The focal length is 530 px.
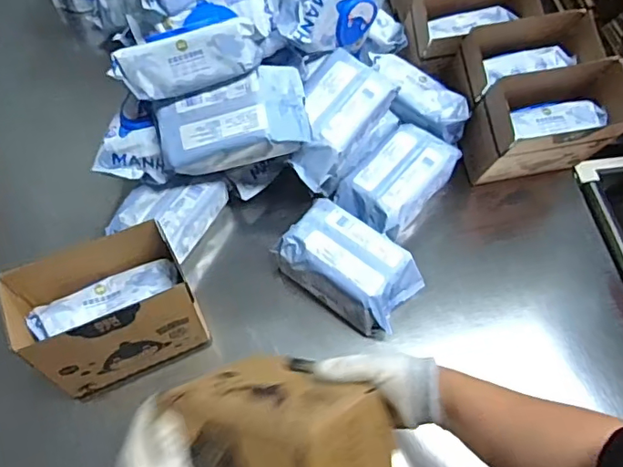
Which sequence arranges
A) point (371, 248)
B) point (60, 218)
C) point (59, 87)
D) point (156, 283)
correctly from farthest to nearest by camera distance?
point (59, 87) > point (60, 218) > point (371, 248) > point (156, 283)

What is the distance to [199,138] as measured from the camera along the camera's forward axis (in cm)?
68.3

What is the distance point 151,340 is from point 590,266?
636 mm

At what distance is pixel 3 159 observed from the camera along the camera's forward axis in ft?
2.794

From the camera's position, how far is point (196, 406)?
0.523 metres

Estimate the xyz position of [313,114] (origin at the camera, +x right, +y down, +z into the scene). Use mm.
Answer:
(3, -165, 731)

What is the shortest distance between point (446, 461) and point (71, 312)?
0.513 meters

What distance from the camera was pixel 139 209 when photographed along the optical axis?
731mm

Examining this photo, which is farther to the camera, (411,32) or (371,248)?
(411,32)

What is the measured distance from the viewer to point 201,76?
26.18 inches

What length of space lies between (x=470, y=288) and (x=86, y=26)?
87.5cm

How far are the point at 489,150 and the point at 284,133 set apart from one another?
312mm

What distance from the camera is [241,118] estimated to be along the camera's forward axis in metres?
0.674

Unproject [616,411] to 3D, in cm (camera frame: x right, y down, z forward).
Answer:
(39.2, 22.9, 68.0)

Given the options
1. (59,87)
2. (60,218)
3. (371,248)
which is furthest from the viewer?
(59,87)

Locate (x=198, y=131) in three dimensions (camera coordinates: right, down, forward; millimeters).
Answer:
(-147, -132, 684)

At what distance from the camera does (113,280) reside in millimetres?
653

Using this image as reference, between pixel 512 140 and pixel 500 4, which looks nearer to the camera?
pixel 512 140

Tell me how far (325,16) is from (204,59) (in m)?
0.185

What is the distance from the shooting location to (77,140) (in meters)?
0.876

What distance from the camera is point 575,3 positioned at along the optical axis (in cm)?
100.9

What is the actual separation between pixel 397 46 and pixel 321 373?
584 millimetres

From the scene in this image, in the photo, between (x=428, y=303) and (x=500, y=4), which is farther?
(x=500, y=4)
